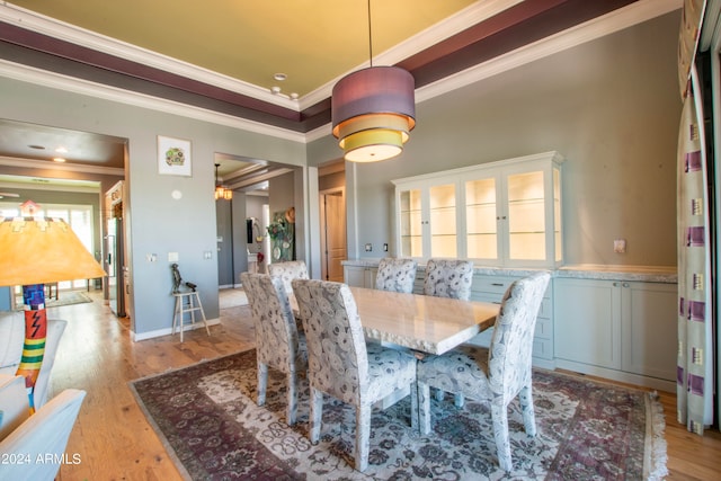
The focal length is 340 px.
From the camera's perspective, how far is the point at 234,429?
2201 millimetres

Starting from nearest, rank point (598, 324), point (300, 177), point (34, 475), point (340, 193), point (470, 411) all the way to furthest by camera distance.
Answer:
point (34, 475) → point (470, 411) → point (598, 324) → point (300, 177) → point (340, 193)

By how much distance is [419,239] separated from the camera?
411 cm

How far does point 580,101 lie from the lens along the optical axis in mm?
3068

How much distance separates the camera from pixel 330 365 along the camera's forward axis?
1.85 meters

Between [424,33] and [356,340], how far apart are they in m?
3.12

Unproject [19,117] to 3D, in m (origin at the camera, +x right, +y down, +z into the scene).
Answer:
(-3.48, -1.25, 3.43)

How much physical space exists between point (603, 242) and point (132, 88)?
17.3ft

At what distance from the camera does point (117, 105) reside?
4.02m

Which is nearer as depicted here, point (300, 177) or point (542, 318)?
point (542, 318)

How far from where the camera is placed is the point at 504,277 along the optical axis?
3.15 m

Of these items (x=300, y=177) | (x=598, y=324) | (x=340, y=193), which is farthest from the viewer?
(x=340, y=193)

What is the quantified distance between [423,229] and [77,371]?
382cm

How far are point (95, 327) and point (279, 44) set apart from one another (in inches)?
188

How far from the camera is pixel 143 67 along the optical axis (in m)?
3.63

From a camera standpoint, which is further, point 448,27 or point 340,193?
point 340,193

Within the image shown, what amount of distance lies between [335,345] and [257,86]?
12.8ft

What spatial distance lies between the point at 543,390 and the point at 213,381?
2.73 m

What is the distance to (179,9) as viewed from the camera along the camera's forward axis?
2904 mm

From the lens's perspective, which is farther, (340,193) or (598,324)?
(340,193)

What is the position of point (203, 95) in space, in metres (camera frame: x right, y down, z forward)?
(-1.92, -1.77, 4.11)

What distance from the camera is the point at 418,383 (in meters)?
2.06

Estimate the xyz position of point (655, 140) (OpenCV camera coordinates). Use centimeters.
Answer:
(240, -82, 274)
